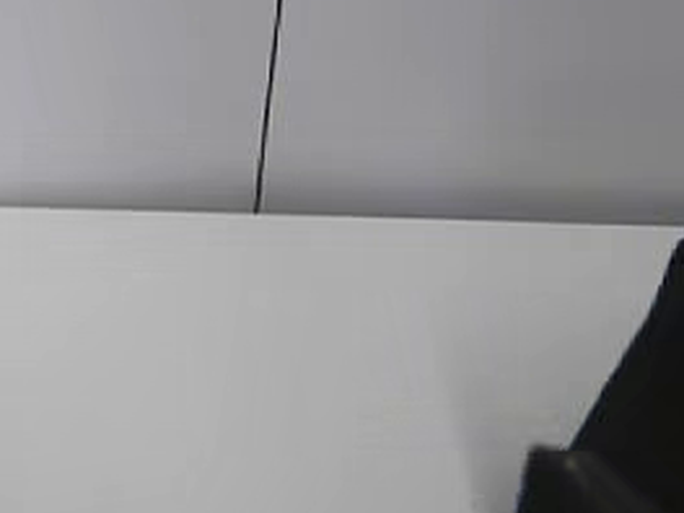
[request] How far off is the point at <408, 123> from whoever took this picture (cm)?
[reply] Roughly 64.5 cm
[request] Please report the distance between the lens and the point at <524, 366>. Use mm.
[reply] Roughly 578 mm
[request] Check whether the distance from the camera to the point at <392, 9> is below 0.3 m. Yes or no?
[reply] No
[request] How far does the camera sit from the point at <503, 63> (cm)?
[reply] Roughly 63.0 cm
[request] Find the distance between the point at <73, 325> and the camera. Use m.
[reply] Roughly 0.563 m
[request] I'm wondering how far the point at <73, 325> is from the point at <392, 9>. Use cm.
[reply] Roughly 20.9 cm
